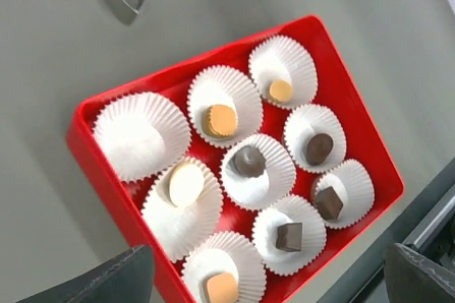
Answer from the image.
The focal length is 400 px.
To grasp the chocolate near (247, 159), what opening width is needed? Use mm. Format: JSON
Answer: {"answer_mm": 32}
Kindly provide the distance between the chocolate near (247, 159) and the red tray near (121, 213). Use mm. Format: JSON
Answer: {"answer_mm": 124}
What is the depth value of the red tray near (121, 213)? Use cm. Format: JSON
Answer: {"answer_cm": 28.7}
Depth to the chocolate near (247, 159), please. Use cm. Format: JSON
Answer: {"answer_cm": 36.0}
